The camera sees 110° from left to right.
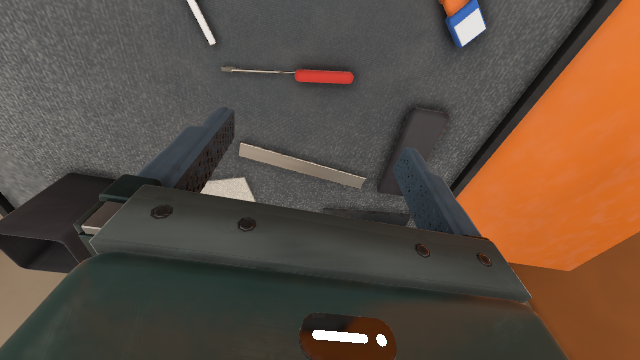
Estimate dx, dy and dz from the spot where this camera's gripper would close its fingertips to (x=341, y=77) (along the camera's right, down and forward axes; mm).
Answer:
(27, -103, 133)

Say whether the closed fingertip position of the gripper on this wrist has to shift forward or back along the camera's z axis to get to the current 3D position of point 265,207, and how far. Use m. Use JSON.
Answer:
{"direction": "back", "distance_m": 0.086}

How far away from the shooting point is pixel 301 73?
0.279 m

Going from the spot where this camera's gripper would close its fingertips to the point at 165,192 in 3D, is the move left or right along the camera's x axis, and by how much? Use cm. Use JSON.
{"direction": "left", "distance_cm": 4.2}

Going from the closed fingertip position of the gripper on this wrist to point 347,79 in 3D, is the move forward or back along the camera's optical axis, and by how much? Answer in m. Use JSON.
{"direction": "forward", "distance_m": 0.135}

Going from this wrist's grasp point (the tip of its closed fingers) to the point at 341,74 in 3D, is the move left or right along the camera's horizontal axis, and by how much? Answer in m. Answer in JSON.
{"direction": "right", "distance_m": 0.027}

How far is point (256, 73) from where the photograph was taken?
29.4cm

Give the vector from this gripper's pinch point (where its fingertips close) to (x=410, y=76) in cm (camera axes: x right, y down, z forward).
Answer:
(11.8, -11.1, 14.6)

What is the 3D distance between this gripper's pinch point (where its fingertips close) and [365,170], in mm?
254

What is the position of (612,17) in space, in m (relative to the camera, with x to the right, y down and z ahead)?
(0.353, -0.196, 0.273)

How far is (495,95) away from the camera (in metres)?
0.313

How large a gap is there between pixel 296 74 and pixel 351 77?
0.069 meters

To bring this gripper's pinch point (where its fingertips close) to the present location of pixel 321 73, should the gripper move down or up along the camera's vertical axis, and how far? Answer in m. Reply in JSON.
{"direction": "up", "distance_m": 0.107}

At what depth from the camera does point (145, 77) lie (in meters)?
0.296

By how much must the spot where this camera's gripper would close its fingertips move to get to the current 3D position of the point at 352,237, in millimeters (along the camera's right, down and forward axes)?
(9, 42, -87)

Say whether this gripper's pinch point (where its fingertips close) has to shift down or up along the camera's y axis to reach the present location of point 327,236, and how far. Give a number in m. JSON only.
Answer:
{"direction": "down", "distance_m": 0.041}

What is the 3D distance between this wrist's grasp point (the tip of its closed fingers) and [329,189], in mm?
273

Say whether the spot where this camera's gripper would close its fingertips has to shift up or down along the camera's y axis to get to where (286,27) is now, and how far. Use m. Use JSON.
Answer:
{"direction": "up", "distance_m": 0.152}
